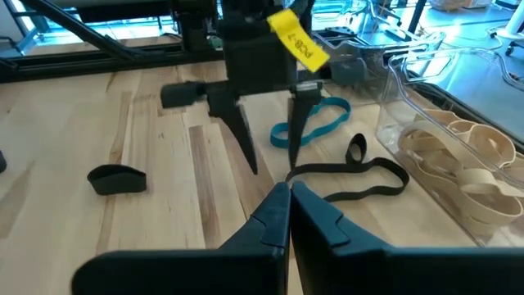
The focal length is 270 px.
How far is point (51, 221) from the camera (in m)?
0.267
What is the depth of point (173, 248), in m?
0.249
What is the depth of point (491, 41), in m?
3.055
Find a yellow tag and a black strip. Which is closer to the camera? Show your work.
Yellow tag: at (308, 52), depth ≈ 17.9 cm
Black strip: at (354, 166), depth ≈ 32.2 cm
Depths: 17.9 < 32.2
Answer: yellow tag
